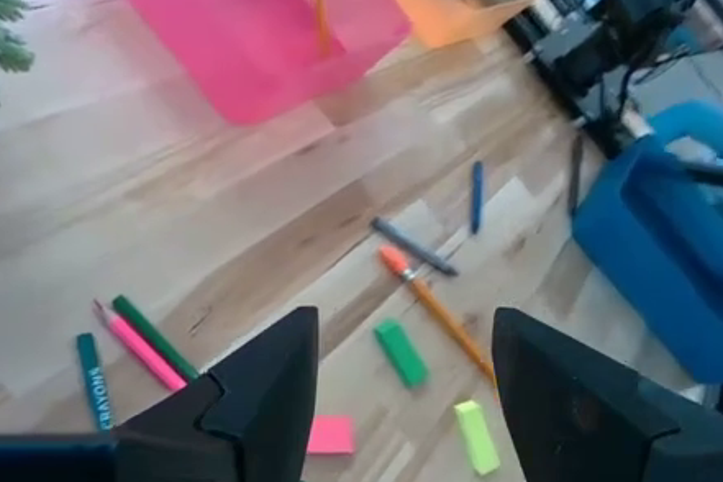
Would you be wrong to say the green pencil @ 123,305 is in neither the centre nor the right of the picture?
No

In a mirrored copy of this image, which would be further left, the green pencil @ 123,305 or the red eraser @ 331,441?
The red eraser

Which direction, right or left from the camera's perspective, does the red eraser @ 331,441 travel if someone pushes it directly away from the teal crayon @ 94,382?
Right

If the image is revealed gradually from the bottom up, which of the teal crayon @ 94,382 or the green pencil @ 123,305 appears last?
The green pencil

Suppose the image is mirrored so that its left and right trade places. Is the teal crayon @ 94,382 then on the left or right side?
Right

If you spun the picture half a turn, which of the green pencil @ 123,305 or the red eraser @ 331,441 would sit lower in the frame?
The green pencil

